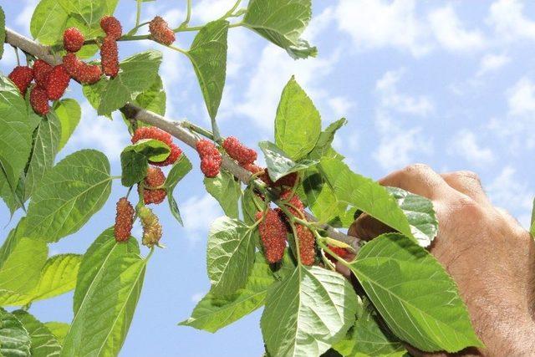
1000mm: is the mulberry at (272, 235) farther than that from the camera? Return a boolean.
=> false
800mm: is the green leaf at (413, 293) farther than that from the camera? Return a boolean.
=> false
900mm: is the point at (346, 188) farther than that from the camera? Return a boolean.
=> false
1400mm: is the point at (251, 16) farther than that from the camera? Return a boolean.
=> false
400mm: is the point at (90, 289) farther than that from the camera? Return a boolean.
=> true
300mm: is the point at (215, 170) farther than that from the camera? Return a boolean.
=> true
